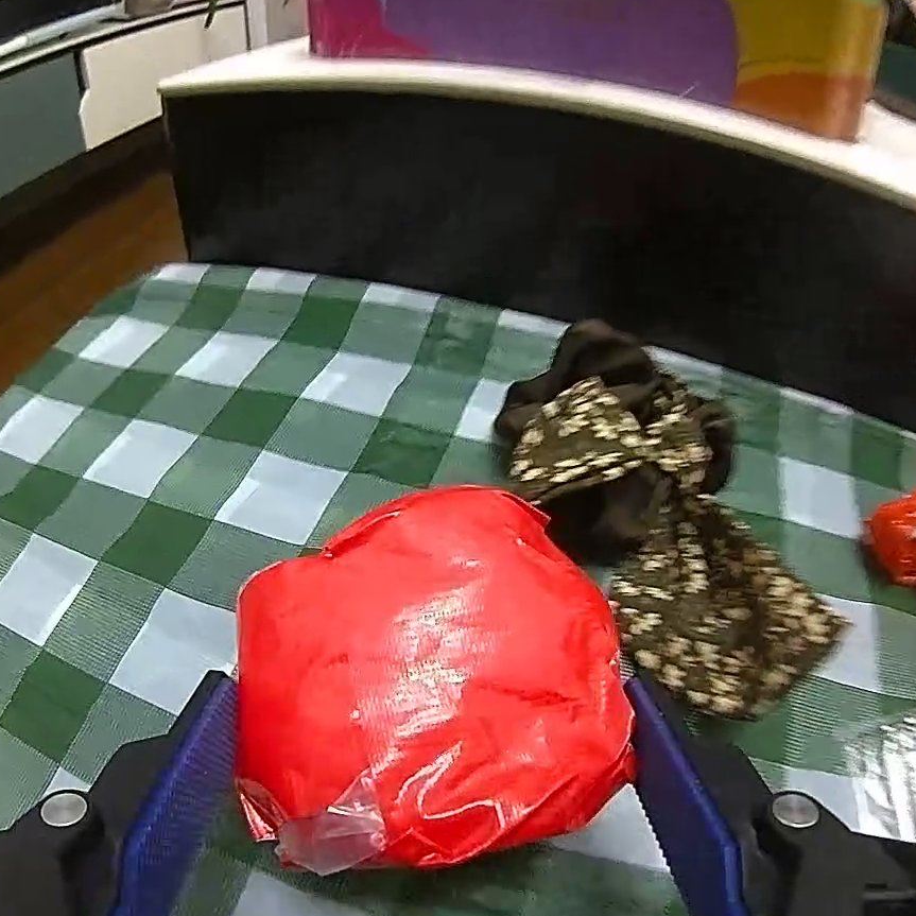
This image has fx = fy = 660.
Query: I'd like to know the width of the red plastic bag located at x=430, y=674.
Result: about 6.9 cm
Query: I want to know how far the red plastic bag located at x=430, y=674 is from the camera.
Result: about 10.3 cm
